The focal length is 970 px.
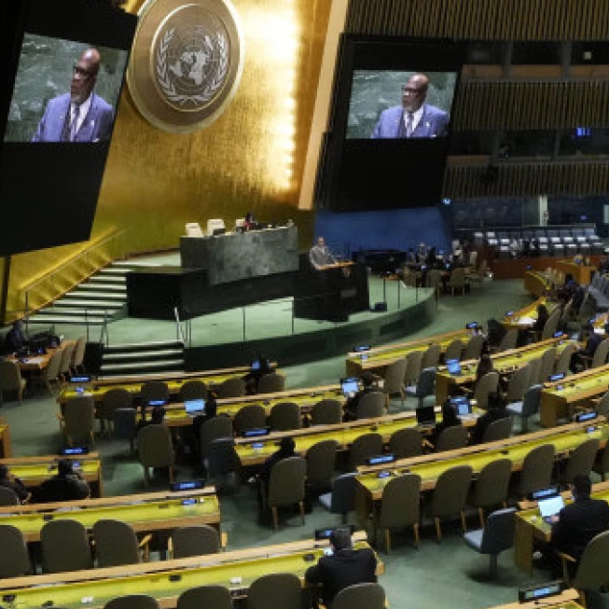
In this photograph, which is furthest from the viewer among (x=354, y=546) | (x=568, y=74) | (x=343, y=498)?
(x=568, y=74)

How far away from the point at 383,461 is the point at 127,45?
32.6 feet

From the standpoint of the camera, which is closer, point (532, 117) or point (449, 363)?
point (449, 363)

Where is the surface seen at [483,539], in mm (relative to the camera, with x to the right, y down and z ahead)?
(1524, 2000, 8235)

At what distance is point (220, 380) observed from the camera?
44.8 ft

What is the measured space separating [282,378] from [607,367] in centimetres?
448

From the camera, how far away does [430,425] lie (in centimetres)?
1078

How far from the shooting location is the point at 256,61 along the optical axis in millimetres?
22298

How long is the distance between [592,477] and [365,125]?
40.4 feet

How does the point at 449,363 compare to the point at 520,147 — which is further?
the point at 520,147

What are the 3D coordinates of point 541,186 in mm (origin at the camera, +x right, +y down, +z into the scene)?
(6587, -3294, 26843)

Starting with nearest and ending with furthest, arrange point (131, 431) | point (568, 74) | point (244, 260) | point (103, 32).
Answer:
point (131, 431)
point (103, 32)
point (244, 260)
point (568, 74)

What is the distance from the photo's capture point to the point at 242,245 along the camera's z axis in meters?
19.2

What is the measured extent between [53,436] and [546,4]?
16103 millimetres

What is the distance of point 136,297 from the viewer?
18.5m

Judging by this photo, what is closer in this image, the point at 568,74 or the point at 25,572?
the point at 25,572

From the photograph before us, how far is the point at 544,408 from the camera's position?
40.6 ft

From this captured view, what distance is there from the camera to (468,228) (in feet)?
97.7

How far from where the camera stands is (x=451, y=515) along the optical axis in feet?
31.3

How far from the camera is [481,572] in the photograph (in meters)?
8.67

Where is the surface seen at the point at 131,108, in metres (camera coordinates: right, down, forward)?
(-3.63, -4.10, 20.31)

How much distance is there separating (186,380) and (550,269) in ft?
44.6

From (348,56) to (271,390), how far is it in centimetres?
1004
